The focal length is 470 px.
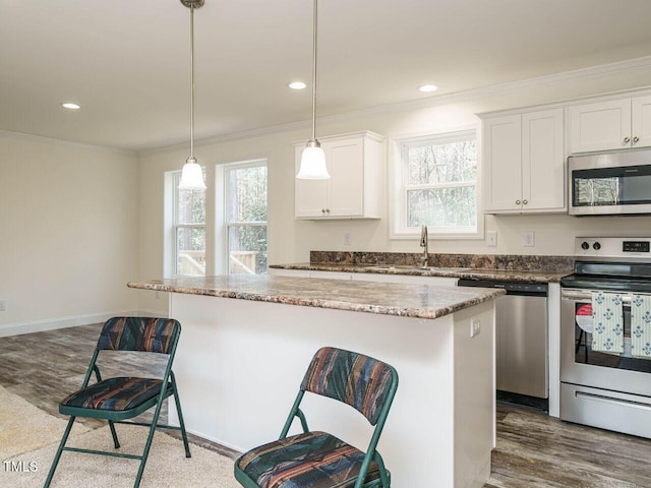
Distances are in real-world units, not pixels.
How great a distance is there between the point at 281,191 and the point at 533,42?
3072 mm

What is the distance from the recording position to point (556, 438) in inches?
110

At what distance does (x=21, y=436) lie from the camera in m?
2.78

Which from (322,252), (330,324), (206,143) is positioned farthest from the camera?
(206,143)

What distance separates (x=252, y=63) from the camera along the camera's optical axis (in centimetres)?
346

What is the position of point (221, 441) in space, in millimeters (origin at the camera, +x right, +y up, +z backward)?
(-586, -1112, -2641)

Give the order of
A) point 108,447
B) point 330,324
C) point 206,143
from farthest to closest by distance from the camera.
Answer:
point 206,143 > point 108,447 > point 330,324

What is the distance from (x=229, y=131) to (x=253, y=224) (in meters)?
1.16

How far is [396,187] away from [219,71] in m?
1.93

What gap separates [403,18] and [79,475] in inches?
119

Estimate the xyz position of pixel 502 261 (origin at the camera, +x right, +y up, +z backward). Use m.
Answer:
(1.48, -0.15, -3.90)

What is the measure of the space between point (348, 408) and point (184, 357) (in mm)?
1132

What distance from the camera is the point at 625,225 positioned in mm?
3367

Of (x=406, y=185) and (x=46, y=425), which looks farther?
(x=406, y=185)

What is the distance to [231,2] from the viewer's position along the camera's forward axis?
8.50 feet

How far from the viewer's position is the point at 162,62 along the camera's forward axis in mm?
3455

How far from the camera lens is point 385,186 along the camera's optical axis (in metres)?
4.59

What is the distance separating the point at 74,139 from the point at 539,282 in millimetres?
5734

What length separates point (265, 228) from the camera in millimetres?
5738

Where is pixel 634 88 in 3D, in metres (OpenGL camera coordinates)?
(2.05, 1.03, -3.12)

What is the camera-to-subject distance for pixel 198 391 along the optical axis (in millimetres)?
2738

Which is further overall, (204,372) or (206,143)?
(206,143)

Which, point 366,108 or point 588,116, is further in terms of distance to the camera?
point 366,108
